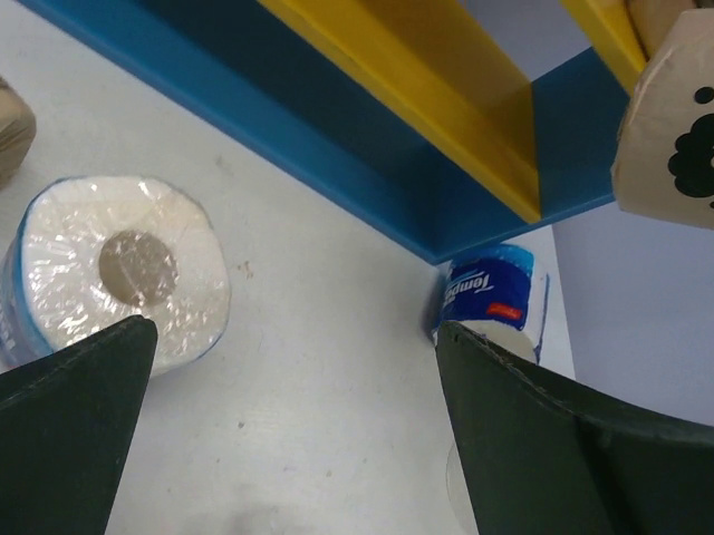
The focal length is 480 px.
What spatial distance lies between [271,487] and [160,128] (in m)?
0.302

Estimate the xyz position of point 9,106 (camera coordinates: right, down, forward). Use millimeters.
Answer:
(-175, -82, 226)

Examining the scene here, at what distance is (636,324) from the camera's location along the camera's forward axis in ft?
2.527

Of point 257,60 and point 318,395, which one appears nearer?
point 318,395

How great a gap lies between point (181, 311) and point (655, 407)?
72.3 centimetres

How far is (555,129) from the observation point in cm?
53.6

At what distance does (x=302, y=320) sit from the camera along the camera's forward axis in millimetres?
433

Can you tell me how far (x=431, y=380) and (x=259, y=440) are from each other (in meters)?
0.225

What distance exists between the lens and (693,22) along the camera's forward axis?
0.249 meters

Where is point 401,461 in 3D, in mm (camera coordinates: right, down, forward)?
(41, 186, 465)

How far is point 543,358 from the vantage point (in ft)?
2.348

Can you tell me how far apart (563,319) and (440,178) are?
339 millimetres

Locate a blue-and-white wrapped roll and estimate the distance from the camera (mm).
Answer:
(124, 273), 222 mm

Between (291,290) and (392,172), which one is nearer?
(291,290)

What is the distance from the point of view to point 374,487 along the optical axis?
0.432 metres

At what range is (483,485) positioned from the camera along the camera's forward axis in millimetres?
111

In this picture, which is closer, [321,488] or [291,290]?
[321,488]

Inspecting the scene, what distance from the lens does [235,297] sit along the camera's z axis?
1.285 ft
